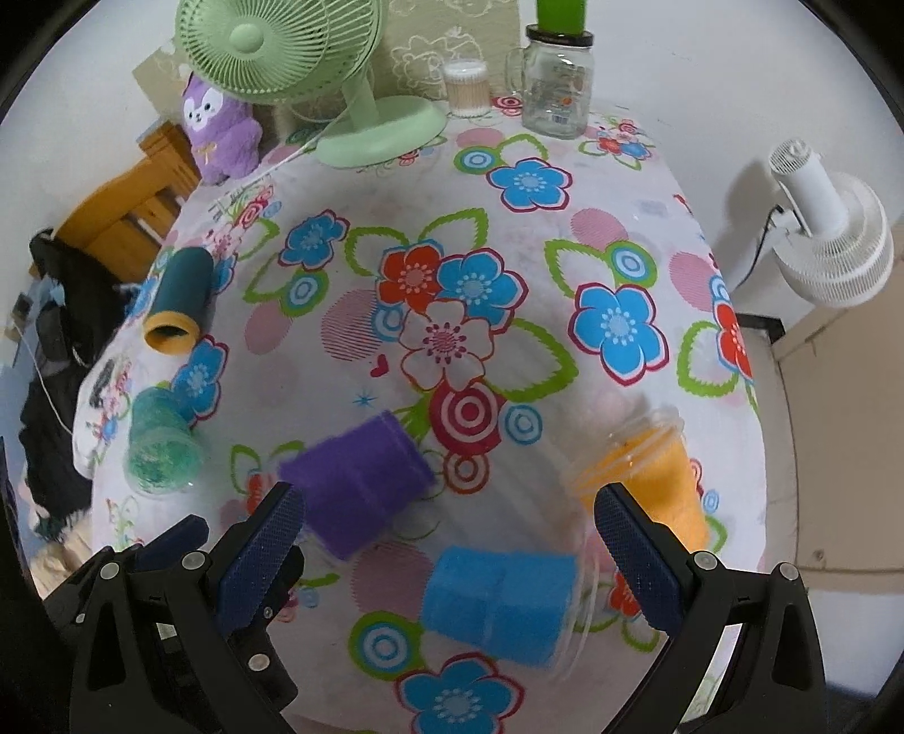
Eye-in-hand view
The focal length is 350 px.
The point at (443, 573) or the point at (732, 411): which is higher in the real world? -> point at (443, 573)
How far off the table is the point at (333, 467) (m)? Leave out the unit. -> 0.061
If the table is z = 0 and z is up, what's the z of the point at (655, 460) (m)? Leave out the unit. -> 0.068
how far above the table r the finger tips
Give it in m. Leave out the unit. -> 0.090
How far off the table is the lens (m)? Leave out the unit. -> 0.223
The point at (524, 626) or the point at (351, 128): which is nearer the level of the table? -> point at (351, 128)
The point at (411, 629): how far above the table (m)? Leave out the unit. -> 0.000
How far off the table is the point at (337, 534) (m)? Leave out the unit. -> 0.051
